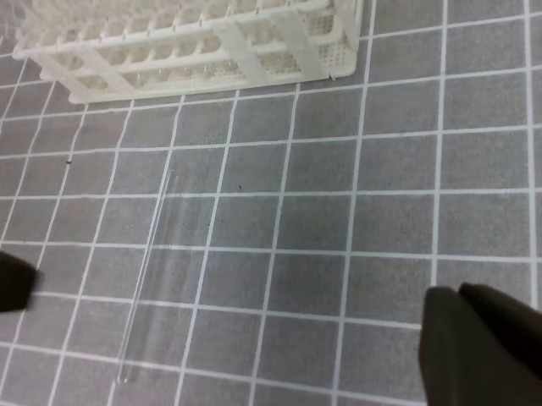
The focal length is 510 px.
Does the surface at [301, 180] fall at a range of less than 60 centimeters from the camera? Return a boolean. True
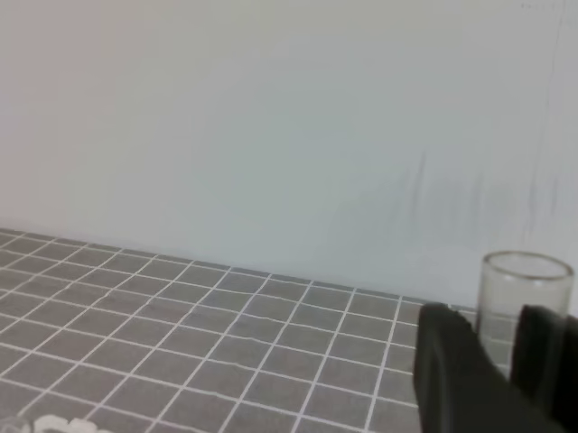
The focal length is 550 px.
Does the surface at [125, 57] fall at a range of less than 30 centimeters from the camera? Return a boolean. False
